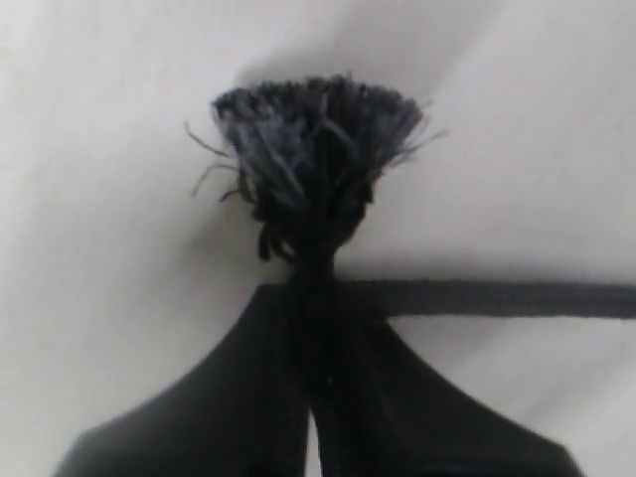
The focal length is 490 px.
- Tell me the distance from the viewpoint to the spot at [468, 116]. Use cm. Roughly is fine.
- 10cm
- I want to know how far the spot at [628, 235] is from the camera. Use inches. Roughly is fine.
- 4in
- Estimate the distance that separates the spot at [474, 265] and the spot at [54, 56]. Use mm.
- 99mm
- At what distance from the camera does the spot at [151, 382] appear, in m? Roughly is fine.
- 0.13m
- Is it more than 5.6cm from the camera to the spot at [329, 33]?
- yes
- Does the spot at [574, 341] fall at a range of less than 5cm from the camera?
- no
